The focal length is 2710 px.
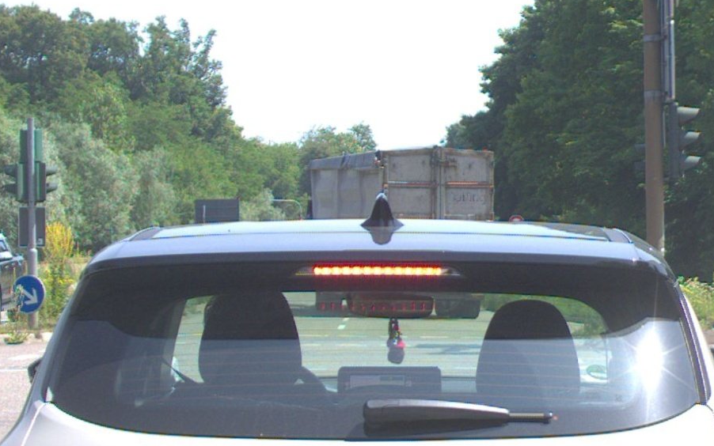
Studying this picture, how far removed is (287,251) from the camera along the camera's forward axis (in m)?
5.51

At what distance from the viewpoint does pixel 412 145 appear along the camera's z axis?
60.6 metres

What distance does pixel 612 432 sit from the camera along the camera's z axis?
493cm

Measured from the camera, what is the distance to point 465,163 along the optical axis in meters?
60.6

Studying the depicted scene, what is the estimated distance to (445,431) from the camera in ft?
24.1

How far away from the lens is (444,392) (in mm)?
7308

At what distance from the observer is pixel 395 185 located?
6214cm

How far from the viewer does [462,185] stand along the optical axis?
6055 centimetres

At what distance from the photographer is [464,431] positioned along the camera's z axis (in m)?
7.33
